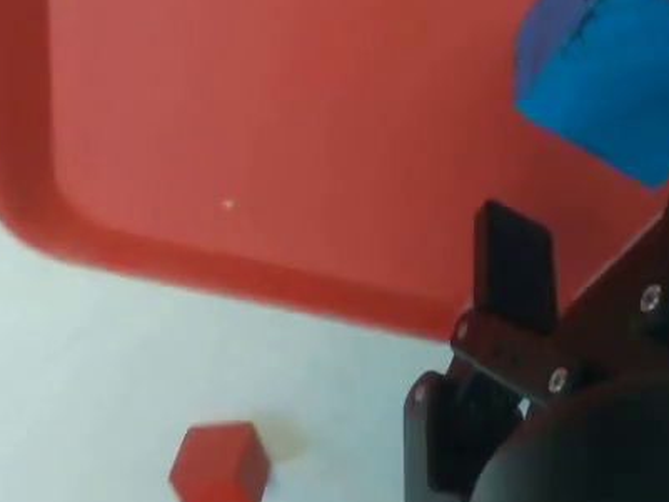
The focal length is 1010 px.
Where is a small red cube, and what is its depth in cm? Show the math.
Position in the image: (221, 469)
Edge pixels: (171, 473), (269, 473)
Apparent span = 269 - 171 = 98 px
Actual span: about 4.2 cm
Distance from the camera = focal length * actual span / apparent span = 1010 * 4.2 / 98 = 43.3 cm
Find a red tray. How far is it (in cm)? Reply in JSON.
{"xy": [246, 7], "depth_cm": 31.3}
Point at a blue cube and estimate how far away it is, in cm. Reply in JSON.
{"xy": [626, 65], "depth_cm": 24.2}
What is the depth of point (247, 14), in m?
0.31
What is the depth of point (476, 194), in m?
0.35
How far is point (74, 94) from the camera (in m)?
0.34
